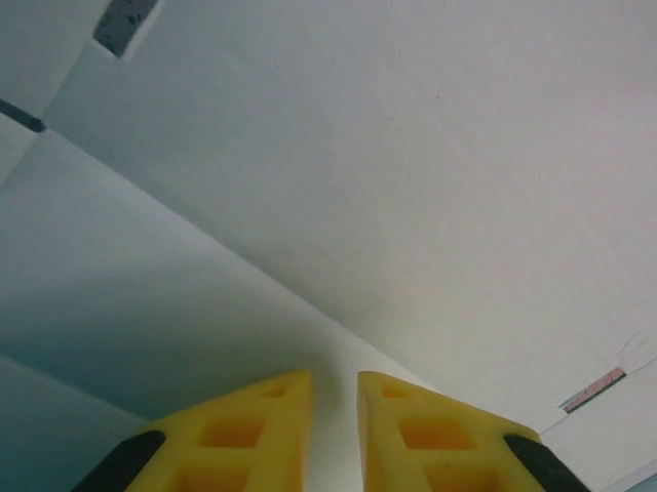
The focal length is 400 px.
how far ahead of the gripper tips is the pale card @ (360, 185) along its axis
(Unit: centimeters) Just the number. 1.0
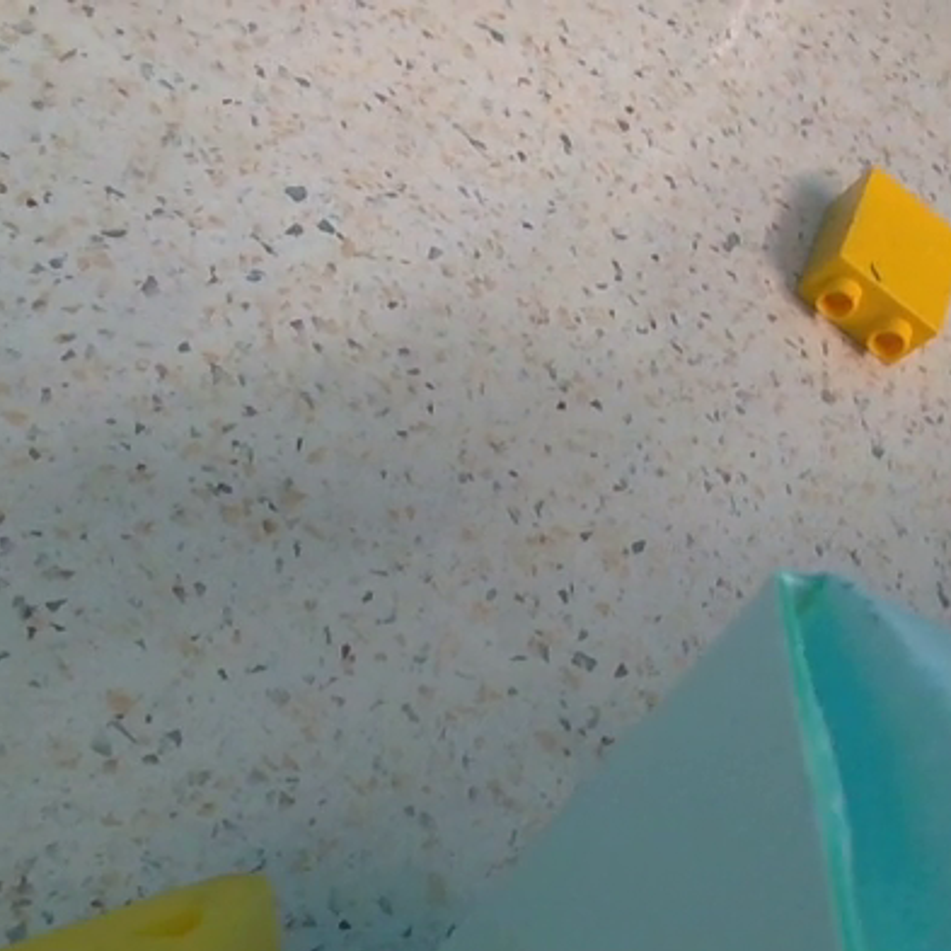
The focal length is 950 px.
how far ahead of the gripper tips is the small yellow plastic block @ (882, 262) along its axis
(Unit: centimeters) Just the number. 16.5
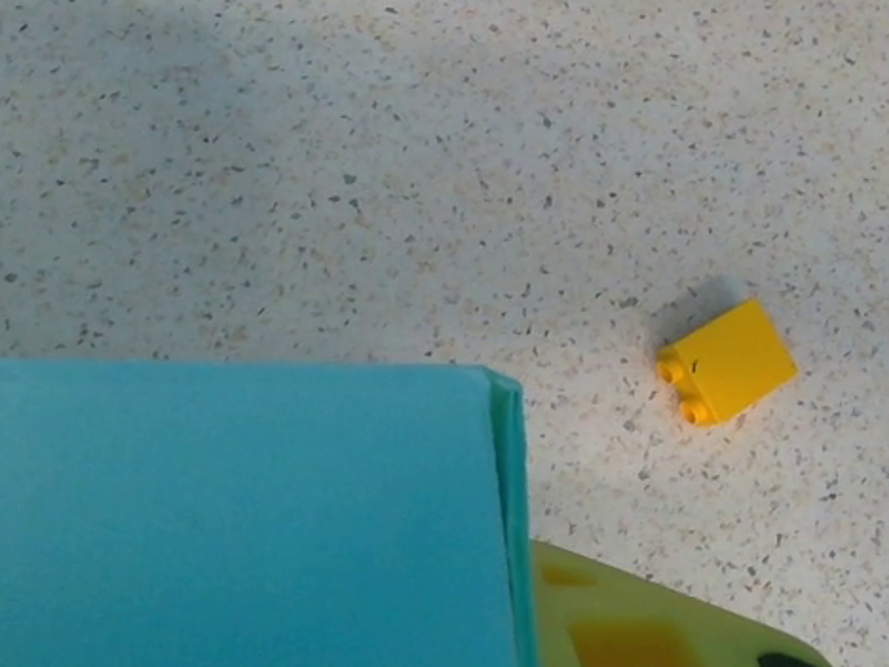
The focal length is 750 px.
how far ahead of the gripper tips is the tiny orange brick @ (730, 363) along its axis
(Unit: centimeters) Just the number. 15.3
